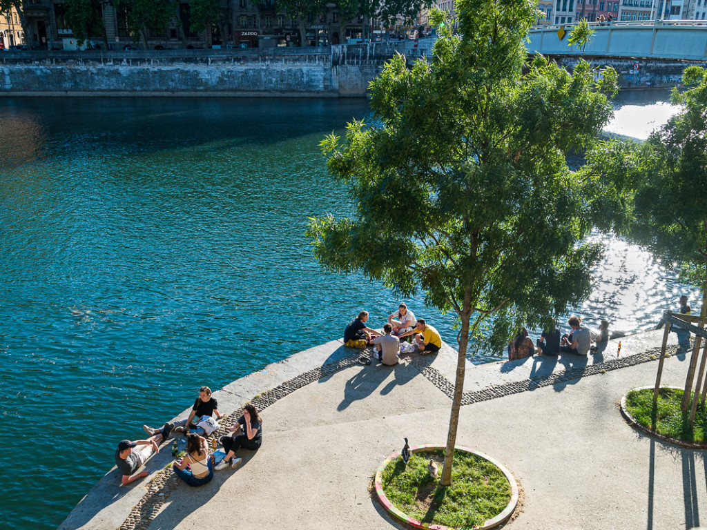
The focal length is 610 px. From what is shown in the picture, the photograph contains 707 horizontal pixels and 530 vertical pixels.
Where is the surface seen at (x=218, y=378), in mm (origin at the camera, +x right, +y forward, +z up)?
(-3957, 17875, -3330)

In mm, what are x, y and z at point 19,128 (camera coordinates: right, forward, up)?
(-32955, 60188, 13461)

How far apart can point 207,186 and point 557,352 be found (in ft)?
97.9

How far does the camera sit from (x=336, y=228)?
11.1 m

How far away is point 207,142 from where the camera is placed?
2195 inches

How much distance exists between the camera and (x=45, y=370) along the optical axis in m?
18.2

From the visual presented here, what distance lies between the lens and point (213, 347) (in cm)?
1967

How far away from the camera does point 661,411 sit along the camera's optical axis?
13.9 meters

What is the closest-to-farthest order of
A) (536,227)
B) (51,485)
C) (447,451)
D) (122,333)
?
(536,227) → (447,451) → (51,485) → (122,333)

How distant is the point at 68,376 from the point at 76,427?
2.88 m

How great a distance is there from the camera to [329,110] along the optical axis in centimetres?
7450

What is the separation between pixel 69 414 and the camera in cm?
1611

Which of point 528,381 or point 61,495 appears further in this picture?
point 528,381

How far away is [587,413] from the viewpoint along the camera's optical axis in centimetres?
1399

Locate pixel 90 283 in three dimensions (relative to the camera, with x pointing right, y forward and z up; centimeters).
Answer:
(-1073, 2483, -75)

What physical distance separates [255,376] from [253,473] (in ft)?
12.7

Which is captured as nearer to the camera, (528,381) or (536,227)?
(536,227)

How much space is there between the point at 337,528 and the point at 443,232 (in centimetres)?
540

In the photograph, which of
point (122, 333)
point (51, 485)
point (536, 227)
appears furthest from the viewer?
point (122, 333)

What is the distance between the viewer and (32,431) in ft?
50.4

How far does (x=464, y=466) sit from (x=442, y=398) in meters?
2.92

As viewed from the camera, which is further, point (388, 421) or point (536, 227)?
point (388, 421)

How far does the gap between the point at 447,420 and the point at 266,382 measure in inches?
180
